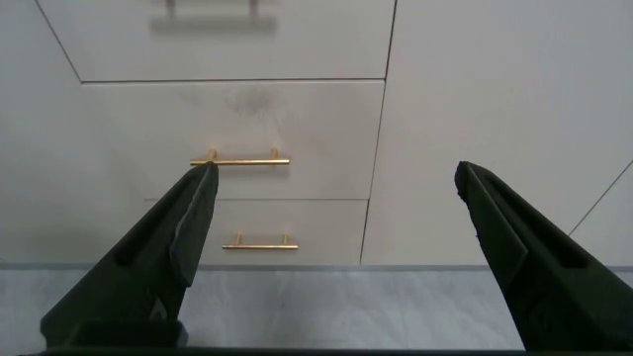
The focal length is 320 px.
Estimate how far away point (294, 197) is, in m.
0.581
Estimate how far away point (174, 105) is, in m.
0.443
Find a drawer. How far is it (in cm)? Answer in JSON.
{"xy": [307, 39], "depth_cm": 38.3}
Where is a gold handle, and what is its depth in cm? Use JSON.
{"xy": [238, 246], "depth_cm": 66.3}
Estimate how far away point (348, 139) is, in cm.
48.7
